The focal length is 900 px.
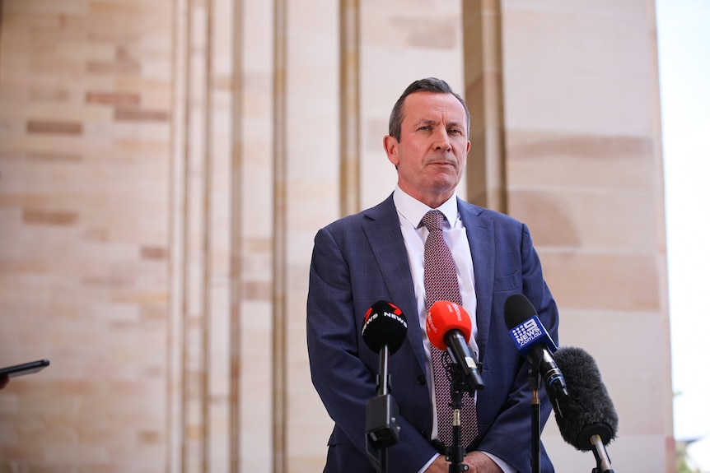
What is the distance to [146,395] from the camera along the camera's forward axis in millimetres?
11297

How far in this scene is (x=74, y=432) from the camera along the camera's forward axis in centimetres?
1101

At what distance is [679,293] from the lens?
5102 mm

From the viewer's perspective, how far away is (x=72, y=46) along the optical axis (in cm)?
1185

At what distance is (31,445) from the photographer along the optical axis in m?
10.9

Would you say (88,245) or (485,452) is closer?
(485,452)

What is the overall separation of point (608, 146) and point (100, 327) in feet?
27.8

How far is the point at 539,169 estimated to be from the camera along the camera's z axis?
4137 mm

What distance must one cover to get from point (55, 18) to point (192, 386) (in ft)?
16.9

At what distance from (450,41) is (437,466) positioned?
152 inches

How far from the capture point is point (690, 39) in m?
5.52

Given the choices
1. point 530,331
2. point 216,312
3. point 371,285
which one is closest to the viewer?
point 530,331

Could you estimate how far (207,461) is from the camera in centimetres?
1030

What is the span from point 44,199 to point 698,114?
850 cm

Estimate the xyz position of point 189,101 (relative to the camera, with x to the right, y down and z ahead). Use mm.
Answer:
(-2210, -1808, 12078)

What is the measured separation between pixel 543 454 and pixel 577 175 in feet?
5.41

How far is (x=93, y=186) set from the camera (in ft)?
38.1

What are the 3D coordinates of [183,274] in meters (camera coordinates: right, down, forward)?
(-2.26, 0.50, 11.86)

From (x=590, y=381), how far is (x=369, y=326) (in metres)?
0.61

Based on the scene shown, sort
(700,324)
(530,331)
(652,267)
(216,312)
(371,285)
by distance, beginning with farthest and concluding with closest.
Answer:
(216,312)
(700,324)
(652,267)
(371,285)
(530,331)

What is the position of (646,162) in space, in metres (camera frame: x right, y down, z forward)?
(1.35, -0.34, 4.16)

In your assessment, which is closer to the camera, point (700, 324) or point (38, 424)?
point (700, 324)
